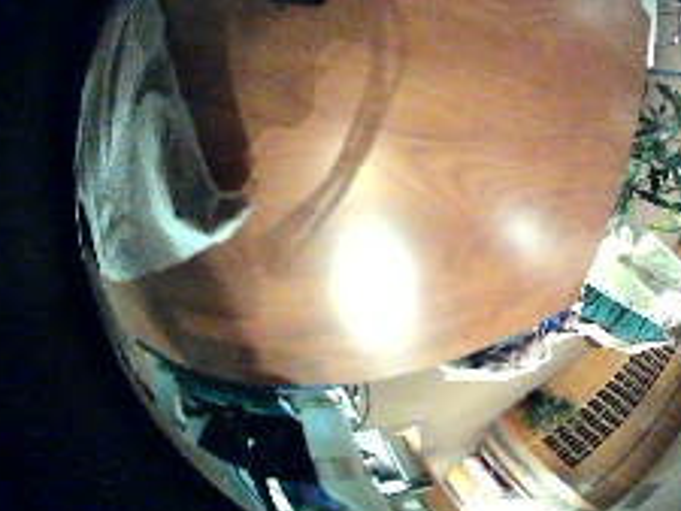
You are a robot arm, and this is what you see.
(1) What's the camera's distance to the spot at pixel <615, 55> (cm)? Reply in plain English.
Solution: The range from the camera to the spot at pixel <615, 55> is 4.9 cm.
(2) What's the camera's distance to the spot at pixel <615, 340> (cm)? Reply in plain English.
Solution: The range from the camera to the spot at pixel <615, 340> is 48.4 cm.
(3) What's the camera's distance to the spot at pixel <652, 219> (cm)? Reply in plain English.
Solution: The range from the camera to the spot at pixel <652, 219> is 96.1 cm.
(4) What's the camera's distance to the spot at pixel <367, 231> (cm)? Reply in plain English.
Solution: The range from the camera to the spot at pixel <367, 231> is 19.4 cm.
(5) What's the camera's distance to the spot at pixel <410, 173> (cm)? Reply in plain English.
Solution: The range from the camera to the spot at pixel <410, 173> is 16.5 cm.
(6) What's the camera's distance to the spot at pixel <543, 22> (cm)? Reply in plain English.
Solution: The range from the camera to the spot at pixel <543, 22> is 6.8 cm.
